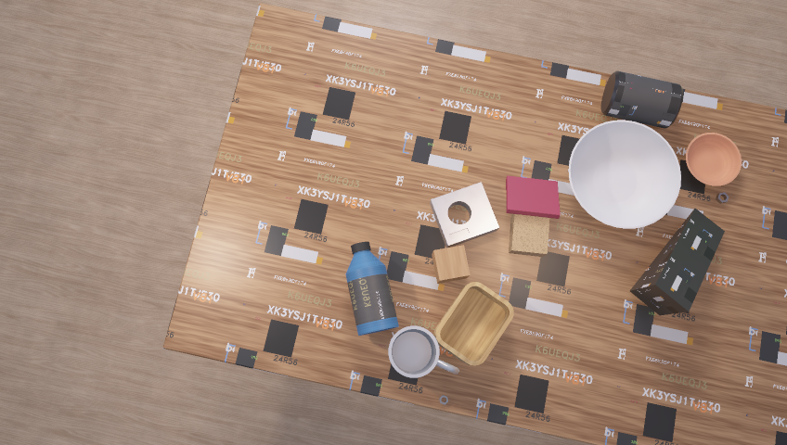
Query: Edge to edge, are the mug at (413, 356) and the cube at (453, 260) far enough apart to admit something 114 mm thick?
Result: No
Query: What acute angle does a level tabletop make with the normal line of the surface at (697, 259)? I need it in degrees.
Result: ~60°
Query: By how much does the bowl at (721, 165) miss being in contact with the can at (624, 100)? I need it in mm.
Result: ~45 mm
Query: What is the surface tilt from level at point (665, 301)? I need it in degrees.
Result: ~90°
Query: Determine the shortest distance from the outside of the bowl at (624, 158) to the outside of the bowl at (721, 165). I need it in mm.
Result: ~35 mm
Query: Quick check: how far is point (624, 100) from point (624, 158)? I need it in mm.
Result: ~100 mm
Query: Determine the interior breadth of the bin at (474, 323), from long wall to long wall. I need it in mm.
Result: ~74 mm
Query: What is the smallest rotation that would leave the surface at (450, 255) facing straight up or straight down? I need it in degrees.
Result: ~0°
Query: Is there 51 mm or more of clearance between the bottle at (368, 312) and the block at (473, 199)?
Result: Yes
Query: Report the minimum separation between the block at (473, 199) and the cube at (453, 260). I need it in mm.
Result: ~6 mm
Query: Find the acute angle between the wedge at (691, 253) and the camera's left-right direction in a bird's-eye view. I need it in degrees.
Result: ~49°
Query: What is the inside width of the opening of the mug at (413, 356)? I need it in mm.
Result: ~64 mm
